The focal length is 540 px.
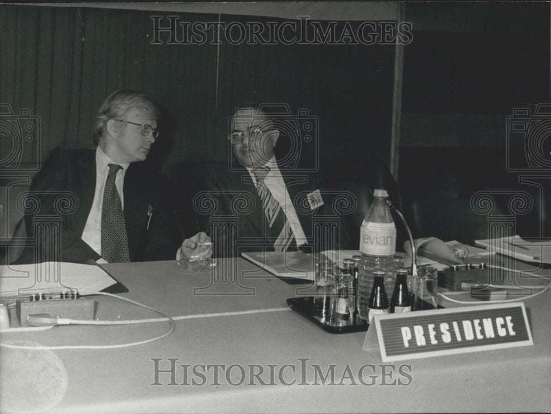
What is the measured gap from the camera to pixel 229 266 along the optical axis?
1.59 m

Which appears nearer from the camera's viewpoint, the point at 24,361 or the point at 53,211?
the point at 24,361

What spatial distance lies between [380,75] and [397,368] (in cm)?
266

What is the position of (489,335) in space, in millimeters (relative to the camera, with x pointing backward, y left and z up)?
(-983, -386, -232)

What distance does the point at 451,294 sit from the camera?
1.34 meters

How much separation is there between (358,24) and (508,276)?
7.08ft

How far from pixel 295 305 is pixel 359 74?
236 centimetres

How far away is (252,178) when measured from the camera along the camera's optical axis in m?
2.30

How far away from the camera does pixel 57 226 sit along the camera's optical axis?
2.18m

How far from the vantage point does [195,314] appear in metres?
1.15

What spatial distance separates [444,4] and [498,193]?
47.9 inches

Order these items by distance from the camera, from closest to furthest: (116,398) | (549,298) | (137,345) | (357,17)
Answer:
(116,398) < (137,345) < (549,298) < (357,17)

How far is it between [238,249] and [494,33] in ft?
7.50

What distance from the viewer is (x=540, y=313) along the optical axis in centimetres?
122

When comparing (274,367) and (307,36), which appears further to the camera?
(307,36)

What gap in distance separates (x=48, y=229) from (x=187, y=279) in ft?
3.33

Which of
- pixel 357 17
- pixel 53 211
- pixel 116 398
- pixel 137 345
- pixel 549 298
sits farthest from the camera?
pixel 357 17

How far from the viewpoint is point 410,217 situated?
231 cm

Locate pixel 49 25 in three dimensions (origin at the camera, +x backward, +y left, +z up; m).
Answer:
(-2.70, 1.12, 0.90)

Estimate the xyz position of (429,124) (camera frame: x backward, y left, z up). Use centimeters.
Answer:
(-340, -96, 52)

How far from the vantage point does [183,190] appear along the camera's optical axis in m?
2.47

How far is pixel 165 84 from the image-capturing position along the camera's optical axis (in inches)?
115

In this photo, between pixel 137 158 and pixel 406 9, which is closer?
pixel 137 158
